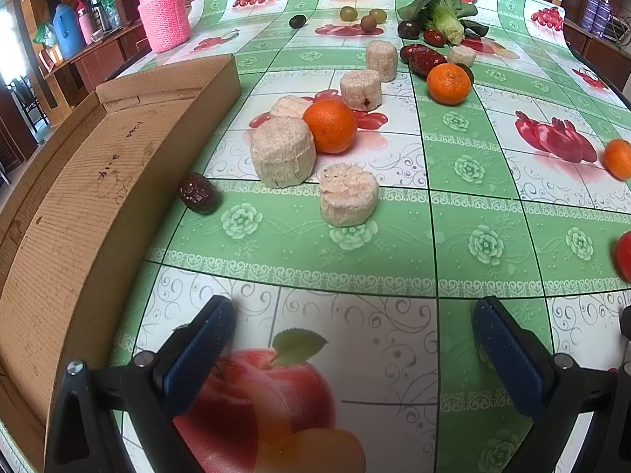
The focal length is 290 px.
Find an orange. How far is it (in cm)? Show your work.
Location: (330, 120)
Endpoints: (320, 99), (343, 151)
Apparent size = √((343 - 320)² + (151 - 99)²) = 57 px
True size ≈ 3.2 cm
Depth = focal length · true size / apparent size = 290 · 3.2 / 57 = 16.3 cm
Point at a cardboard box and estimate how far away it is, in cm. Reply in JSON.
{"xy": [144, 134], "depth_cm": 18.5}
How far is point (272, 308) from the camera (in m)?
0.111
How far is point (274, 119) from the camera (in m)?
0.142
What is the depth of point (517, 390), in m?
0.065
